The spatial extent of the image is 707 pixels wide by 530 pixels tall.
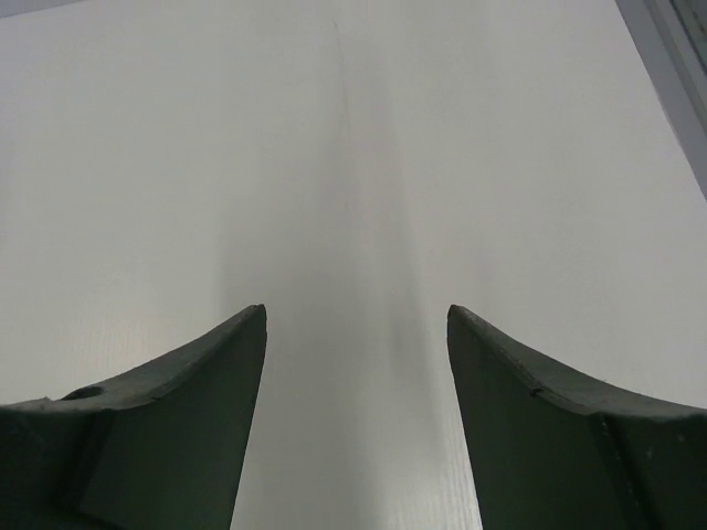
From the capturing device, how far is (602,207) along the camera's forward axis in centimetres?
27.5

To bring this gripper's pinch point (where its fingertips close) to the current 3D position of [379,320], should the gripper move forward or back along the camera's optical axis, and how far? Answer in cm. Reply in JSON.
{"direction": "forward", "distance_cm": 11.7}

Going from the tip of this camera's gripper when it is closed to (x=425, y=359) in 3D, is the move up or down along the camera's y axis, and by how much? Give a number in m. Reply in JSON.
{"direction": "down", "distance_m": 0.037}

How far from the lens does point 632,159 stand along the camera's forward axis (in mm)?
284

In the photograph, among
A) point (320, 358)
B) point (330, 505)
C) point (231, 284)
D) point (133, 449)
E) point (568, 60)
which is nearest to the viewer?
point (133, 449)

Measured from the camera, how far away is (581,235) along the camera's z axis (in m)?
0.27

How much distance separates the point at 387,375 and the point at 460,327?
13.2cm

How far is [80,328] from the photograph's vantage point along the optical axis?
290 millimetres

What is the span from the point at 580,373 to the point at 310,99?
0.986ft

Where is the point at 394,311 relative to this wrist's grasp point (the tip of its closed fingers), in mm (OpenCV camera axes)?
(24, 10, 118)

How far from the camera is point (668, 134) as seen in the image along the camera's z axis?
28.9cm

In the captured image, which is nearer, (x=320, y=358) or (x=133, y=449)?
(x=133, y=449)

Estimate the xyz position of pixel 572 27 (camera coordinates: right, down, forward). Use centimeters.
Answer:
(16.4, -18.5, 32.8)

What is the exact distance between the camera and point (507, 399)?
0.294 ft

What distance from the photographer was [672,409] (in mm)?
63

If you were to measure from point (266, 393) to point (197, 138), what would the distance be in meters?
0.20

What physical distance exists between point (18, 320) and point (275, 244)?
18.9 centimetres

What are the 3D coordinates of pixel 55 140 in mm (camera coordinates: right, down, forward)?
(-249, -105, 351)

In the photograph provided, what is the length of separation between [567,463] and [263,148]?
0.991 ft

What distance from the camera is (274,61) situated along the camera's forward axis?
0.35 meters

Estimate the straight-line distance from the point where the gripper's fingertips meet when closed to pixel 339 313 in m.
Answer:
0.12

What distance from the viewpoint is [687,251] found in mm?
259

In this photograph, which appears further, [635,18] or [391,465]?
[635,18]

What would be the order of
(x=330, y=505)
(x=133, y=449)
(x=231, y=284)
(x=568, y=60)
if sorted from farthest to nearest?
(x=568, y=60)
(x=231, y=284)
(x=330, y=505)
(x=133, y=449)

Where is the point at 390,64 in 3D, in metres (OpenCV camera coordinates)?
(0.025, -0.160, 0.338)

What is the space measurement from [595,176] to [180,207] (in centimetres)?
28.8

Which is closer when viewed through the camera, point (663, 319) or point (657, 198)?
point (663, 319)
